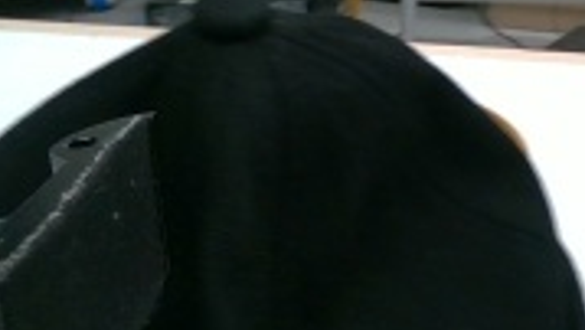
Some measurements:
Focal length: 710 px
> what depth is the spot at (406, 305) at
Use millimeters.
Estimated at 157 millimeters.
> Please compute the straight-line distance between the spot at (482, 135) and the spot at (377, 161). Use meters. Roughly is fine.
Around 0.04 meters.
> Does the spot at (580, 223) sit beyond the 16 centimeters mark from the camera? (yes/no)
yes
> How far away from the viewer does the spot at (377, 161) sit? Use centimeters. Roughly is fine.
15 centimeters or so.
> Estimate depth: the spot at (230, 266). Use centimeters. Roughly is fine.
Approximately 13 centimeters.
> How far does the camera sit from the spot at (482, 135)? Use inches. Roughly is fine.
It's about 7 inches away.
